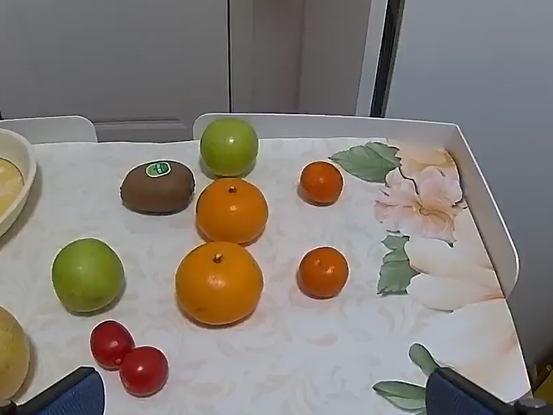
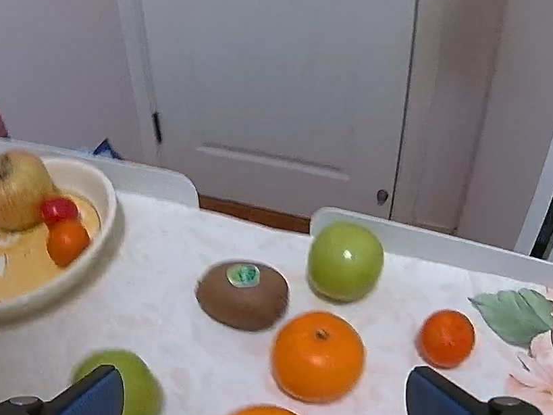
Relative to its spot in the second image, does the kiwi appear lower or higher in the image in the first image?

Higher

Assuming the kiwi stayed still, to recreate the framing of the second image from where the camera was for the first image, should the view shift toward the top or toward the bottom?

Toward the top

